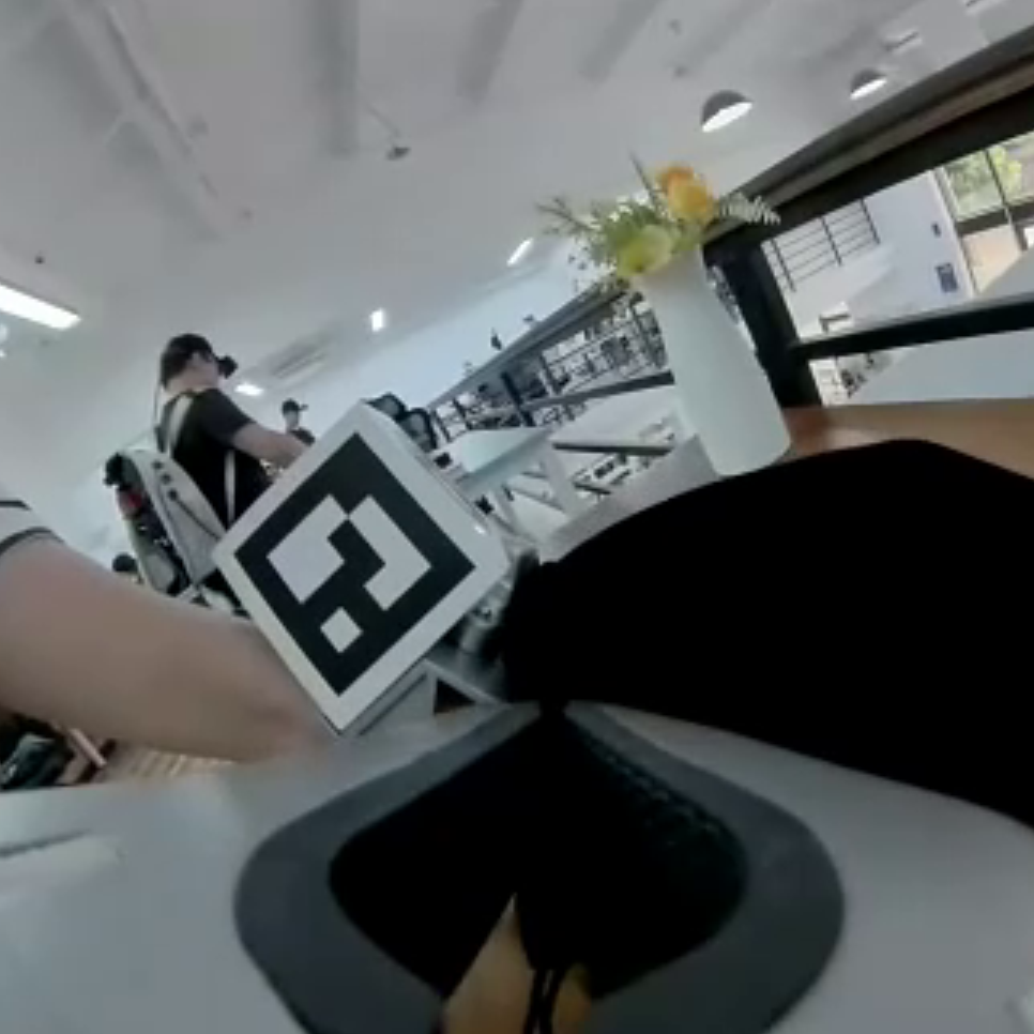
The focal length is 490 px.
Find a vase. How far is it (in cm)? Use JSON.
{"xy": [727, 393], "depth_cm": 49.5}
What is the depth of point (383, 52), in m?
2.905
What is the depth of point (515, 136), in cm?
390.7
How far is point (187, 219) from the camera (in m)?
3.215
